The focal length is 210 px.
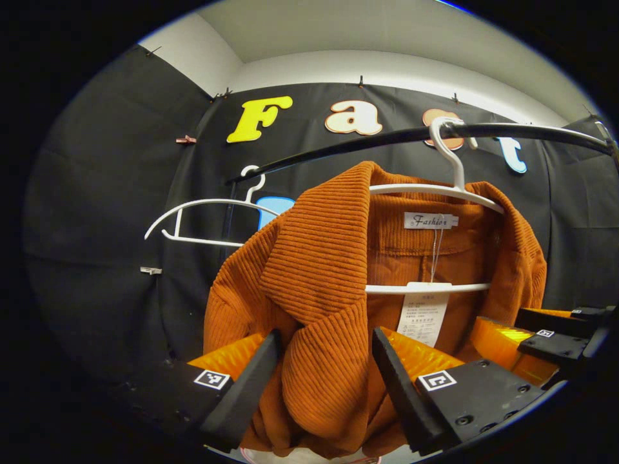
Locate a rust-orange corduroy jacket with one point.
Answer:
(315, 270)

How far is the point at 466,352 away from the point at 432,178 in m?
0.689

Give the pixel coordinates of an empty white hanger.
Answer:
(199,222)

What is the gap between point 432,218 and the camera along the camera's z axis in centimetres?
15.6

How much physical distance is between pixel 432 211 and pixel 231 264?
17.4 centimetres

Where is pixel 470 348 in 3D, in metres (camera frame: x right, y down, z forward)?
(0.164, 0.139, 0.131)

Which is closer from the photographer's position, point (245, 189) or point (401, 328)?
point (401, 328)

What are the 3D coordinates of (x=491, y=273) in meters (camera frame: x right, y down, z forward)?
(0.181, 0.047, 0.144)

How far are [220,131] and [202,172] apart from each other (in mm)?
271

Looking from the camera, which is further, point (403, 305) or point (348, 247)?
point (403, 305)

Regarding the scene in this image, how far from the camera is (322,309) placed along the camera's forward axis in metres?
0.105

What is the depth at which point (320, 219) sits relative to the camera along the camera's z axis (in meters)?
0.127

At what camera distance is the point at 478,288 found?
143 millimetres

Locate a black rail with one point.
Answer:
[497, 133]

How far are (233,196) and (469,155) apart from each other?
0.875 metres

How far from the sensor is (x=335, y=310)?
10.2cm

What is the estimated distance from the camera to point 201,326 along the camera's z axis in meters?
0.774

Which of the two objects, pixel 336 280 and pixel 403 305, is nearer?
pixel 336 280

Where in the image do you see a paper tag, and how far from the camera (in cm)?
(422,316), 15.6 cm

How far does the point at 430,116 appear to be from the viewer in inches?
25.49

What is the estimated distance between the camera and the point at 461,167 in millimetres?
143
